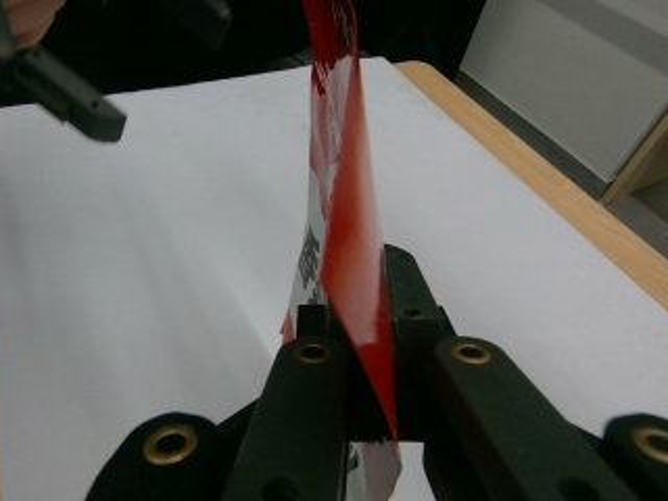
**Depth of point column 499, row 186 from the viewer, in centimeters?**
around 47.6 cm

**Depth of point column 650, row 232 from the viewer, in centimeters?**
around 140.3 cm

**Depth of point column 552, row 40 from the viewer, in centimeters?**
around 141.1 cm

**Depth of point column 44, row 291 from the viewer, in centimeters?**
around 32.6 cm

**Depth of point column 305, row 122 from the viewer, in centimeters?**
around 50.7 cm

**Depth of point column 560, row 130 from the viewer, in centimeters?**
around 150.4 cm

